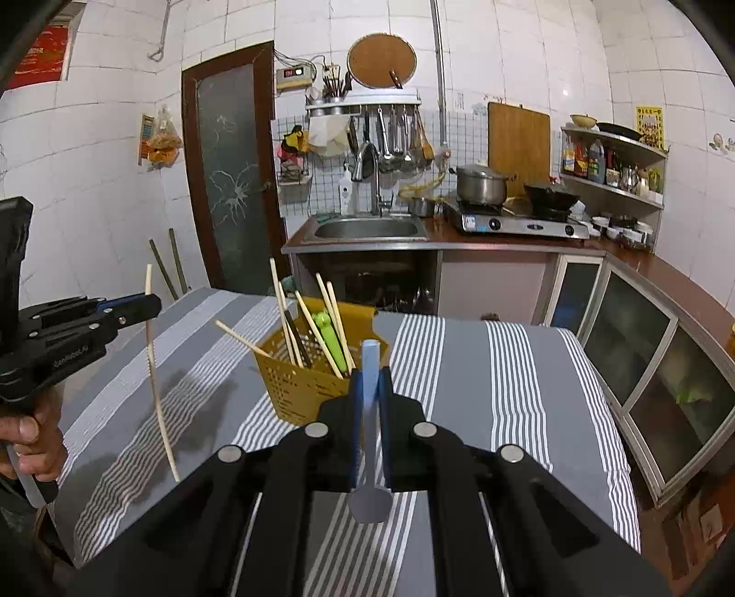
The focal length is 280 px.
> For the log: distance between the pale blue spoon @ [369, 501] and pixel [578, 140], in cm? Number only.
201.5
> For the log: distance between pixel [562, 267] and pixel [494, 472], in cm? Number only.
134.4
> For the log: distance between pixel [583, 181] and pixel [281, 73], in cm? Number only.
183.5
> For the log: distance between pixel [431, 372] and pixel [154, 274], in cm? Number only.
181.2
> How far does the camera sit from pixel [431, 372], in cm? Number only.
45.5
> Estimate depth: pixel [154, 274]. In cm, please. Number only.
144.1
